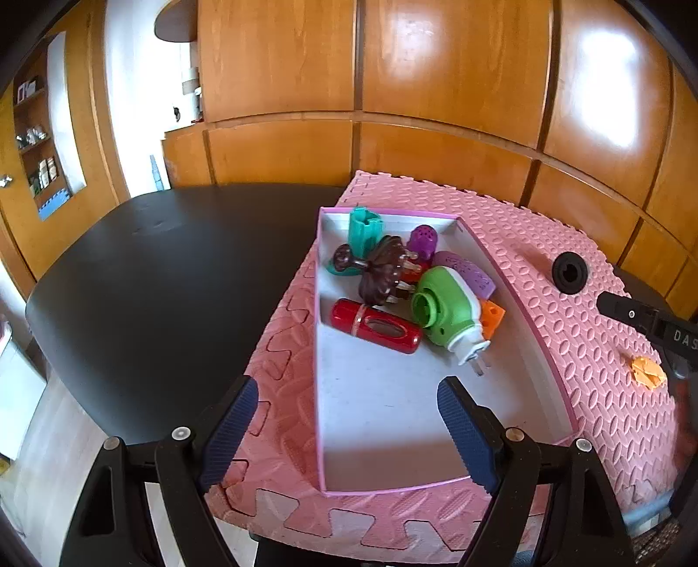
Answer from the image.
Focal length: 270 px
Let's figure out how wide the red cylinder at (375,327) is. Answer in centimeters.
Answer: 2.5 cm
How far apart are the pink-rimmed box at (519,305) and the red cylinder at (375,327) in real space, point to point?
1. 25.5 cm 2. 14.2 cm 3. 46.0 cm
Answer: 2
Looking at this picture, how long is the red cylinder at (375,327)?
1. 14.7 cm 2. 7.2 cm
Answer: 2
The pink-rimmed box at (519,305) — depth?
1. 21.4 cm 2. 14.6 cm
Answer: 1
